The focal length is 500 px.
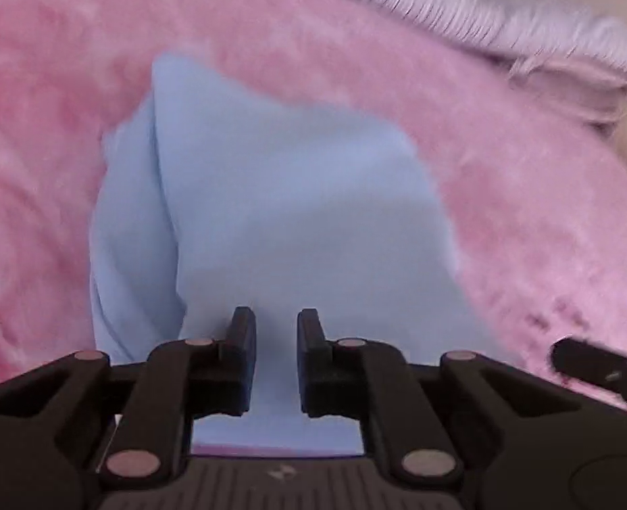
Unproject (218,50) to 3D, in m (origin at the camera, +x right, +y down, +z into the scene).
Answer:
(-0.091, -0.197, 0.454)

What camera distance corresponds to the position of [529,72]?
1.030 meters

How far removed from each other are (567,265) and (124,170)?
1.589 feet

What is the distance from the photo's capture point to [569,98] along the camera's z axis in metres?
1.111

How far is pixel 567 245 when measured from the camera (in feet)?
1.853

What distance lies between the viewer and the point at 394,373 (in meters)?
0.092

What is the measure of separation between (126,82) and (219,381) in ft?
1.002

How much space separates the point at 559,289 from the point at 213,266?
395 mm

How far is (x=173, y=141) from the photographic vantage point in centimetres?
23.2

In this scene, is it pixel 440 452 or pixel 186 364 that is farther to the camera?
pixel 186 364

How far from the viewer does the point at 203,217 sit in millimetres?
212

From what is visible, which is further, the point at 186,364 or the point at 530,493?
the point at 186,364

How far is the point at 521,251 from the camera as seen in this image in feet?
1.575

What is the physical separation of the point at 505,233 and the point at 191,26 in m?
0.380

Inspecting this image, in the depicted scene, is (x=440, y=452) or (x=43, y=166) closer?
(x=440, y=452)

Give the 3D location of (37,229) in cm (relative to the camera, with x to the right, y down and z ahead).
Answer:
(-13.1, -1.0, 21.6)

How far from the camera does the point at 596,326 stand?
457 mm

